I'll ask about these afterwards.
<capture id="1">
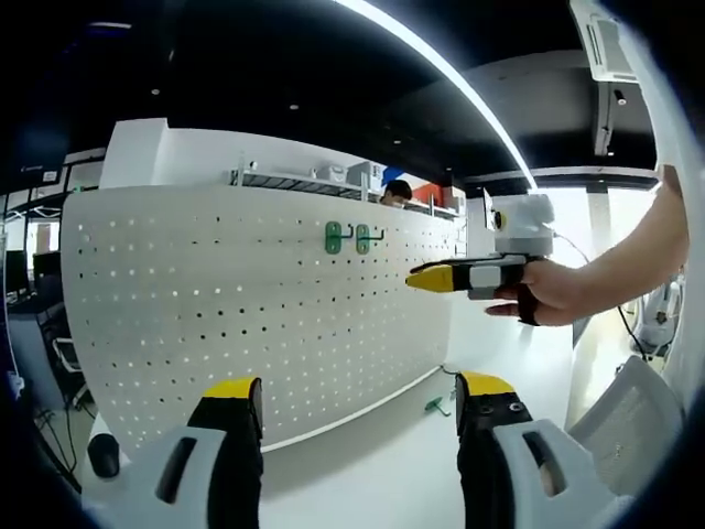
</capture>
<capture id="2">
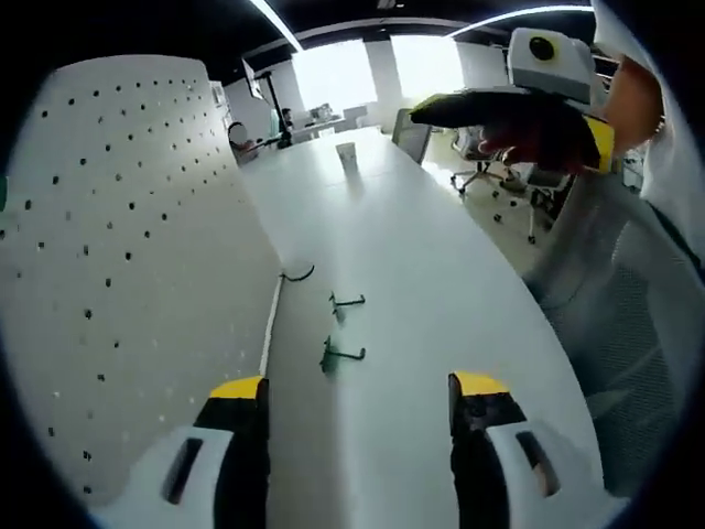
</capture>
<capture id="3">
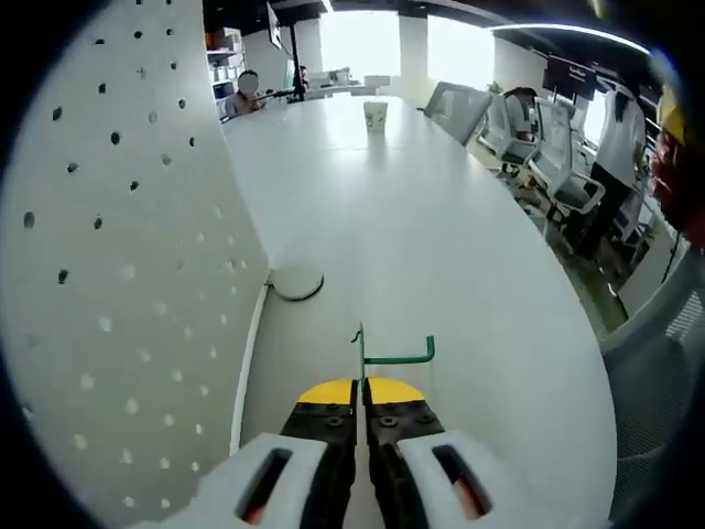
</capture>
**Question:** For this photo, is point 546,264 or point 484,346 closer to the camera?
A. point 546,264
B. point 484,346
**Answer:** B

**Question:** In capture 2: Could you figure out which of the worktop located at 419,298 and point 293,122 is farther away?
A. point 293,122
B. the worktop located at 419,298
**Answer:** A

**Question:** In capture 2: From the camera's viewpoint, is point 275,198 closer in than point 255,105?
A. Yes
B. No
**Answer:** A

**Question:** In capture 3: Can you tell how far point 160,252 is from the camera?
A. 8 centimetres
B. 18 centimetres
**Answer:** A

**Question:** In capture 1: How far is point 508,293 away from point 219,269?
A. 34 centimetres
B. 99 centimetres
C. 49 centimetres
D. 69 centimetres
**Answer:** A

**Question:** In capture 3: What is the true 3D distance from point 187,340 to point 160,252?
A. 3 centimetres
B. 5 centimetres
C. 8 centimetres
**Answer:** B

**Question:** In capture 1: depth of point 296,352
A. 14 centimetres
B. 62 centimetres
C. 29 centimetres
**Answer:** C

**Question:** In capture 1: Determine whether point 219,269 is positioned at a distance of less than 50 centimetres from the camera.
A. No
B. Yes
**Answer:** B

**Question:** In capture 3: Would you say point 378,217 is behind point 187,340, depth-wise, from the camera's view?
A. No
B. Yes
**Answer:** B

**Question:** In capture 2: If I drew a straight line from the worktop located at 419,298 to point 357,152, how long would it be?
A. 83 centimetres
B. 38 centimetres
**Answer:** A

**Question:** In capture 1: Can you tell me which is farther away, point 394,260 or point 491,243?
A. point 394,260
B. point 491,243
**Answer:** B

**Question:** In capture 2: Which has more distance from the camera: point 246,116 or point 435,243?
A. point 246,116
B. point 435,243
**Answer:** A

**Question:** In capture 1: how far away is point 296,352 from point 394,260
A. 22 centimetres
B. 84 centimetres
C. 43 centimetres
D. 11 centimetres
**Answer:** A

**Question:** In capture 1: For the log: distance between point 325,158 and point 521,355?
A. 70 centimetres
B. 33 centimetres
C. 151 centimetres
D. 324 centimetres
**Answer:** D

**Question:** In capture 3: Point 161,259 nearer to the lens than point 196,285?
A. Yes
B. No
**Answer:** A

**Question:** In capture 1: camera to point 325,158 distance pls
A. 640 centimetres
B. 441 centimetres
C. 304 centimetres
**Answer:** C

